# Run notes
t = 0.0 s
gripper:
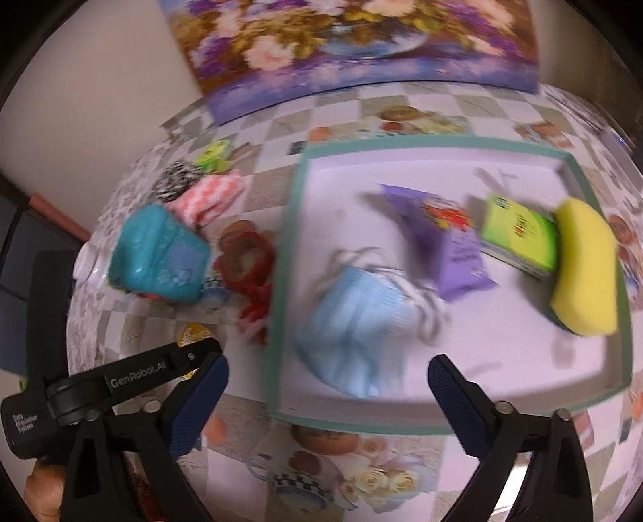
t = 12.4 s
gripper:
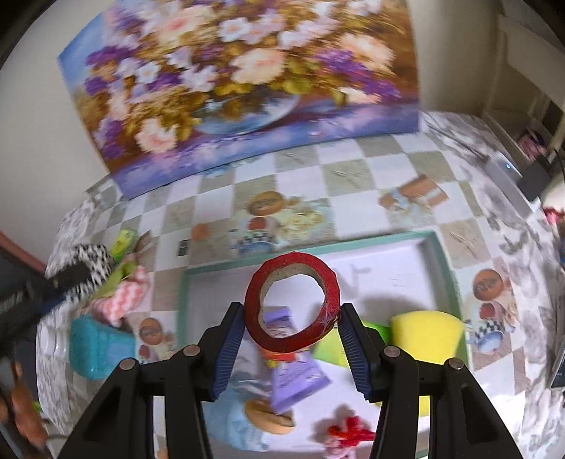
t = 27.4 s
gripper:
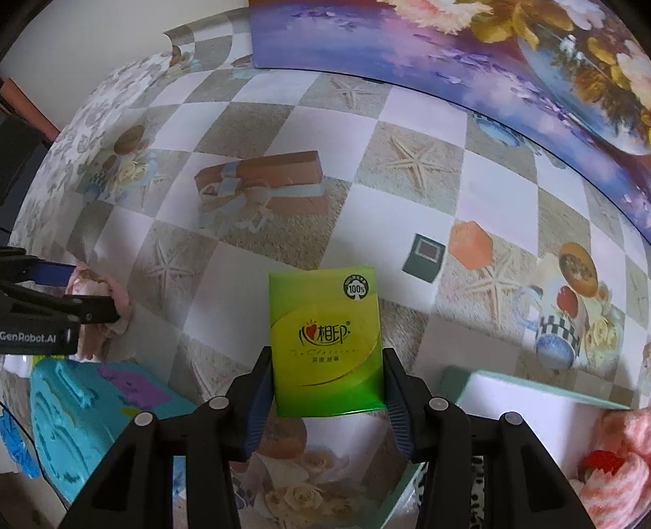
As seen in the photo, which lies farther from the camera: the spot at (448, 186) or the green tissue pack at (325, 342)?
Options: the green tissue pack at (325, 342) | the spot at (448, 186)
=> the spot at (448, 186)
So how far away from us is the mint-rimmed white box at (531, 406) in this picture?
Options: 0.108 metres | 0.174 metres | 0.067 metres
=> 0.108 metres
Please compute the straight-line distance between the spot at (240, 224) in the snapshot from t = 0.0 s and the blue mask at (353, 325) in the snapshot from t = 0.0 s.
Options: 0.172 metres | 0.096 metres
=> 0.172 metres
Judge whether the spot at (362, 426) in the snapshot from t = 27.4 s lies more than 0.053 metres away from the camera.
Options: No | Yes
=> Yes
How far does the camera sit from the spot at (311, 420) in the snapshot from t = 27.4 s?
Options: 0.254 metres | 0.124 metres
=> 0.124 metres
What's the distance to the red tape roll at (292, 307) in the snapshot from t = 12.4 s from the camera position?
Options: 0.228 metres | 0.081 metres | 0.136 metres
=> 0.228 metres
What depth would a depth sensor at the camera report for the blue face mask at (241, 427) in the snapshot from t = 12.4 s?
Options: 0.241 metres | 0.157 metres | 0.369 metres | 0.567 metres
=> 0.157 metres
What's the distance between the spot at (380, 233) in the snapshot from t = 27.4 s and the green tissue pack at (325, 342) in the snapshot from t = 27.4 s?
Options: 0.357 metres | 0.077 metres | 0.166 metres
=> 0.077 metres
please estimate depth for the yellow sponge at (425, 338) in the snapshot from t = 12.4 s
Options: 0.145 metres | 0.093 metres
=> 0.145 metres
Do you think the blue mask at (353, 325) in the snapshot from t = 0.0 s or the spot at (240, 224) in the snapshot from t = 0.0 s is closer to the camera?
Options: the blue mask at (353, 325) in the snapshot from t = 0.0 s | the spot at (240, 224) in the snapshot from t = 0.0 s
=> the blue mask at (353, 325) in the snapshot from t = 0.0 s
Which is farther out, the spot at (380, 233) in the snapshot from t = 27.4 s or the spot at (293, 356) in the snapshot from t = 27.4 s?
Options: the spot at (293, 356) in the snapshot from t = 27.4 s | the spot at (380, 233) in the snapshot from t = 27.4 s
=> the spot at (380, 233) in the snapshot from t = 27.4 s
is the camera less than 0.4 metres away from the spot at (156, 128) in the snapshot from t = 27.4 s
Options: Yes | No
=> Yes
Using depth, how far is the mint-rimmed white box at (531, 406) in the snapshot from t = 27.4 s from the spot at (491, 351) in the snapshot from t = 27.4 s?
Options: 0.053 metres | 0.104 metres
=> 0.053 metres
